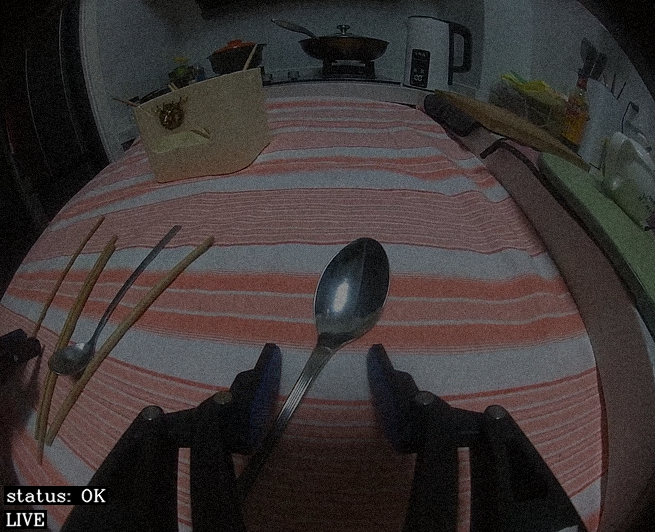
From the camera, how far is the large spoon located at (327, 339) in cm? That's 12.8 centimeters.
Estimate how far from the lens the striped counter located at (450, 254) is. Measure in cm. That's 16.9 centimeters.
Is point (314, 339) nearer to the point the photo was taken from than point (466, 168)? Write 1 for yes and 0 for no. 1
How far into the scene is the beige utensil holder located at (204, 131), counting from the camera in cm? Roughly 23.1 centimeters from the viewpoint.
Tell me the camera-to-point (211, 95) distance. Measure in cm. Maybe 19.6 centimeters.
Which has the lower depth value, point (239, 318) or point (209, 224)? The nearer one is point (239, 318).
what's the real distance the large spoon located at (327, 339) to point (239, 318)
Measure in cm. About 5.6 centimeters, straight-line.
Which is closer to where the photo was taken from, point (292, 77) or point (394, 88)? That would be point (394, 88).
